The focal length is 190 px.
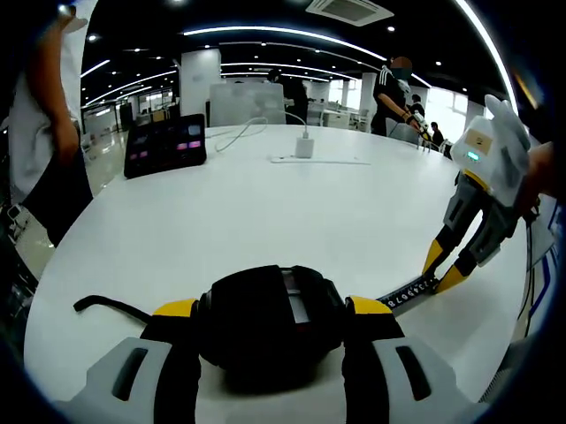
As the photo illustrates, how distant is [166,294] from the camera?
6.04 inches

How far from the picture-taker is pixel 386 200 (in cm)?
32.9

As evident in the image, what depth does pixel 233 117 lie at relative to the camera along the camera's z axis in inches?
38.32

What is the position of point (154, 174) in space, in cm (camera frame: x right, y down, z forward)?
(-31.1, -10.2, 39.0)

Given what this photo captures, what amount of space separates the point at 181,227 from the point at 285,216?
0.490ft

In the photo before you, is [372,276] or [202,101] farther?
[202,101]

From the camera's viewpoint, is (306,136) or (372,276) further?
(306,136)

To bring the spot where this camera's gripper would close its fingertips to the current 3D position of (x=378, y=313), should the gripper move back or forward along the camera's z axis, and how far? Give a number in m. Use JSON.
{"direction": "back", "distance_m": 0.037}

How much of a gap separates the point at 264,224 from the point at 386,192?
11.22 inches

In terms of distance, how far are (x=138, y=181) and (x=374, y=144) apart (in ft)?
3.20

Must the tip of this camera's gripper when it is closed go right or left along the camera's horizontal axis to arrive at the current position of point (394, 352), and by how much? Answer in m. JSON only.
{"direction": "right", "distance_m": 0.043}

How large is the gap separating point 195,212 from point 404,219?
0.35 metres

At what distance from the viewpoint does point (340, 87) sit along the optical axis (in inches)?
202.01

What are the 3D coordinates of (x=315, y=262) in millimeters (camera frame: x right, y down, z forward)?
(42, 54, 203)

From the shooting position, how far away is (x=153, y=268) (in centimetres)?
17.6

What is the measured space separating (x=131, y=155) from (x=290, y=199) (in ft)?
1.42

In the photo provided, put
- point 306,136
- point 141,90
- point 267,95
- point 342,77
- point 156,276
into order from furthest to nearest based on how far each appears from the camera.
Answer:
point 342,77
point 141,90
point 267,95
point 306,136
point 156,276

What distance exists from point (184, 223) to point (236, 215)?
0.257 feet

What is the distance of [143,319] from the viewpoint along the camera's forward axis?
0.364 feet

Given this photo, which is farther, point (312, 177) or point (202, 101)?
point (202, 101)

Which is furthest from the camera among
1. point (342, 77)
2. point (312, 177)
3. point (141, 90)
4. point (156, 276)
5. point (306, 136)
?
point (342, 77)

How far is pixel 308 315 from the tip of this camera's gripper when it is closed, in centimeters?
4.8

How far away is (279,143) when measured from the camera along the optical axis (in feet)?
2.03

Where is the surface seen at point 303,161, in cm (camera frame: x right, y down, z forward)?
(6.7, -14.0, 47.1)

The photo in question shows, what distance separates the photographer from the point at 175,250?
203 mm

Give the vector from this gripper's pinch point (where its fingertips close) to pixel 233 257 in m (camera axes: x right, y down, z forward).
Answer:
(-0.053, -0.011, 0.088)

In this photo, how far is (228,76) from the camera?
481.4cm
